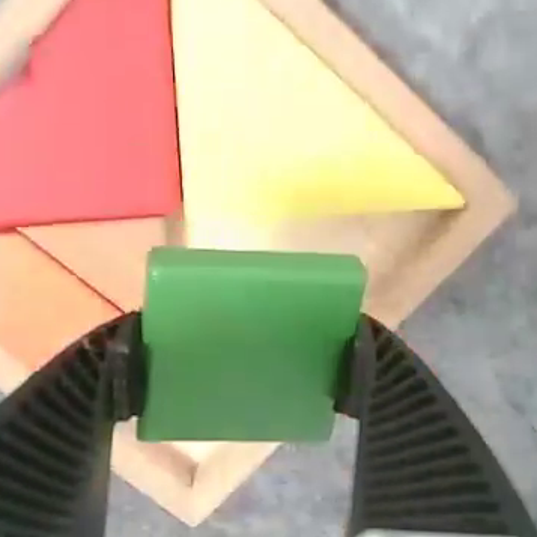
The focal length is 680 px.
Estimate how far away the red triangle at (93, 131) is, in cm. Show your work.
Physical size ≈ 4.6 cm
Endpoints: (21, 71), (178, 202)
Apparent size = √((178 − 21)² + (202 − 71)²) = 204 px
Distance = focal length × physical size / apparent size = 680 × 4.6 / 204 = 15.3 cm
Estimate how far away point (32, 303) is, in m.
0.168
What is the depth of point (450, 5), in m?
0.165
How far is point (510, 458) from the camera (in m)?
0.192
